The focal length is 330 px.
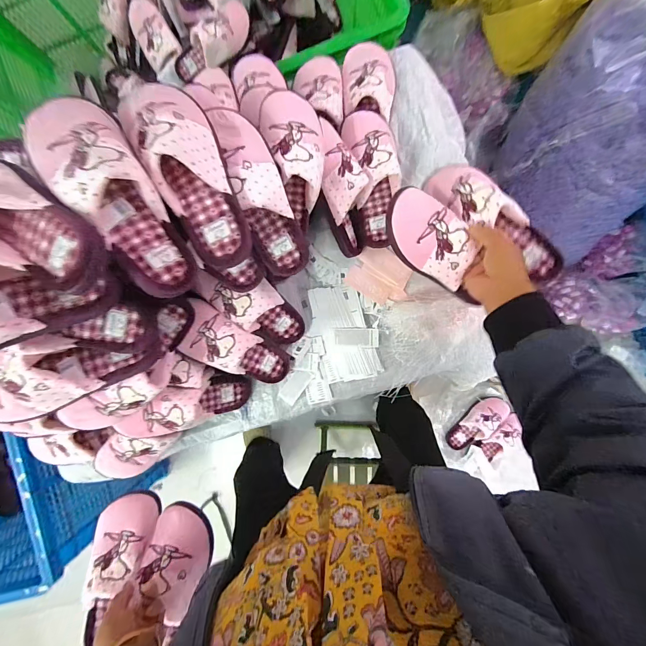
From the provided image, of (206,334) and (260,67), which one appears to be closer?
(206,334)

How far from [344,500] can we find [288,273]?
342 mm

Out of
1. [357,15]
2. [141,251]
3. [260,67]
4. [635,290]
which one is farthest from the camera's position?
[635,290]

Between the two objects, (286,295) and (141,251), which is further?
(286,295)

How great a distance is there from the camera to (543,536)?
7.74 inches

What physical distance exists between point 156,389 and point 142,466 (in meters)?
0.26

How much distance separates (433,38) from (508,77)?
24.6cm

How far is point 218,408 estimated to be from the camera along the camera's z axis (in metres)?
0.66

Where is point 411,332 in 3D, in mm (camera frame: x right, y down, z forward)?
(175, 19, 657)

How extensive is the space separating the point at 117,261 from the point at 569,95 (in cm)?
98.1

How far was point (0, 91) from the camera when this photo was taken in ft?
3.02

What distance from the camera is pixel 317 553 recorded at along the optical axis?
0.790ft

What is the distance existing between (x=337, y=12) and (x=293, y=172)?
0.84 metres

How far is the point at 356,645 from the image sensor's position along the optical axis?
0.17 metres

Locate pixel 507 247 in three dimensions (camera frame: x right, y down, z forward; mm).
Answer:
(237, -97, 427)

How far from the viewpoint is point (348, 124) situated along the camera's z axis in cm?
60.0

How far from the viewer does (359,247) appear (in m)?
0.67

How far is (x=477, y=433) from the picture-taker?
3.736 ft

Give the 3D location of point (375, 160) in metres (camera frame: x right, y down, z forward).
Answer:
(0.093, -0.287, 0.585)

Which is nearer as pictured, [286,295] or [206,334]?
[206,334]

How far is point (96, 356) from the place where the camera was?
46.0 centimetres

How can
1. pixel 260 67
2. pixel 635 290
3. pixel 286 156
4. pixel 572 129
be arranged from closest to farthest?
pixel 286 156 < pixel 260 67 < pixel 572 129 < pixel 635 290

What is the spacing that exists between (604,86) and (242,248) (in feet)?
2.77
